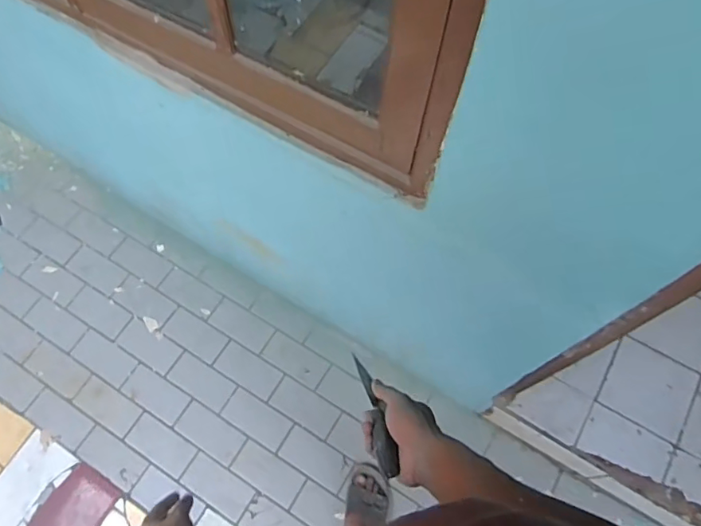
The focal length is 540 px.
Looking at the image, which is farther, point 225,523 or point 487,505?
point 225,523

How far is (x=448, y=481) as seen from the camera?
0.588 meters

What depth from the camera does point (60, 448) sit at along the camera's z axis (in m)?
1.477

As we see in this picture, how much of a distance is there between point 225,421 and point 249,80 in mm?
1015

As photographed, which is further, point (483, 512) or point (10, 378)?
point (10, 378)

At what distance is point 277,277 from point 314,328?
0.189m

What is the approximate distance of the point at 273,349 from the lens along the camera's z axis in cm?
160.7

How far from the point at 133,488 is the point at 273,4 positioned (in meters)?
1.777

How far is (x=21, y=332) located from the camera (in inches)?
62.74

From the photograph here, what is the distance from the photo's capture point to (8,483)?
1421 mm

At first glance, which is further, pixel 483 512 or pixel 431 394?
pixel 431 394

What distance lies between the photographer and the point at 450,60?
63.1cm

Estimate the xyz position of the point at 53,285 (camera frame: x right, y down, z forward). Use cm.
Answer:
(-94.1, 7.2, 166.7)

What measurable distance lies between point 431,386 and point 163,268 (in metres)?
0.896

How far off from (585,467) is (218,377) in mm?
1023

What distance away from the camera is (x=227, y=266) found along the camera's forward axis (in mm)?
1713

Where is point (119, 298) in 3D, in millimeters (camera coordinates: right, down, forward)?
(-720, 111, 1655)

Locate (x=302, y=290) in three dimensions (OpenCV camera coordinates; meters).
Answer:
(-0.143, 0.081, 1.589)

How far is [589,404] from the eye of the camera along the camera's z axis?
4.697 feet

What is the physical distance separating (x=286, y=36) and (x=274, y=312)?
1.154 metres

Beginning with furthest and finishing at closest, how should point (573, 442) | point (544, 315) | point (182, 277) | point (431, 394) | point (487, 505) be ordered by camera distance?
point (182, 277) → point (431, 394) → point (573, 442) → point (544, 315) → point (487, 505)

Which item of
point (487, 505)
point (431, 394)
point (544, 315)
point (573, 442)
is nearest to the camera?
point (487, 505)

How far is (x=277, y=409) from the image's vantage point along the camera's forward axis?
1.542 meters
